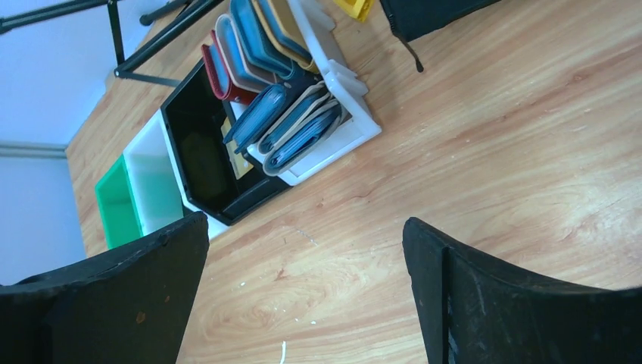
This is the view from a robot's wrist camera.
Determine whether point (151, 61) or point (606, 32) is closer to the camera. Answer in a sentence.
Point (606, 32) is the nearer one.
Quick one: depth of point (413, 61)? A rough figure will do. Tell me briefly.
Roughly 0.32 meters from the viewpoint.
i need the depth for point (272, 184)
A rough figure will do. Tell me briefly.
Somewhere near 0.37 meters.
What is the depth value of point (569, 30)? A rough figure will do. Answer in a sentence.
It's 0.25 meters away.
